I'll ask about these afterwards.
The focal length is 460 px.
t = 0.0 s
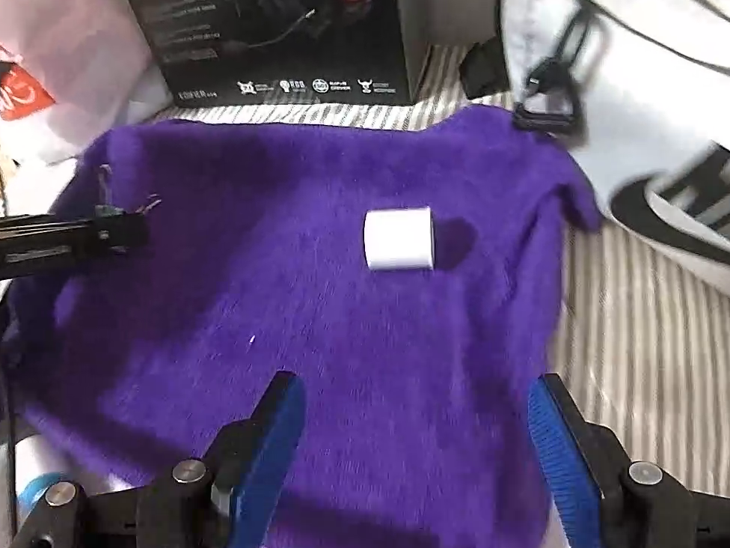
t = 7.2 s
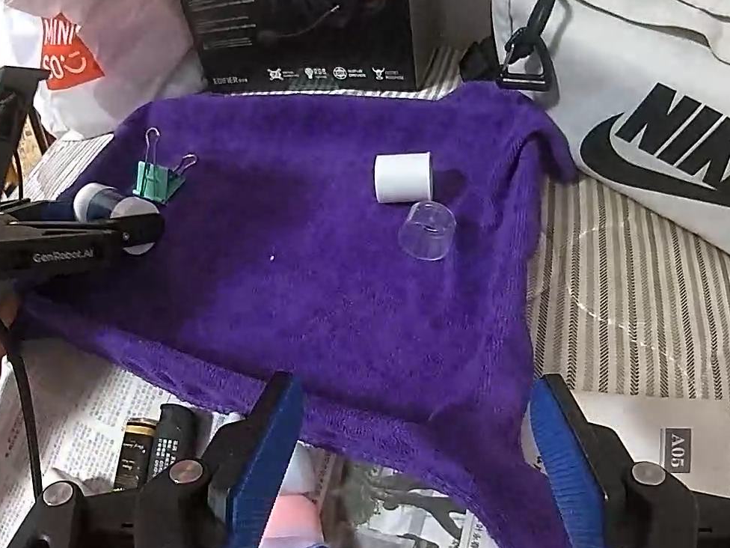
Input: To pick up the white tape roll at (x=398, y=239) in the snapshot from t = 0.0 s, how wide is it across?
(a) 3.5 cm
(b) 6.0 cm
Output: (a)
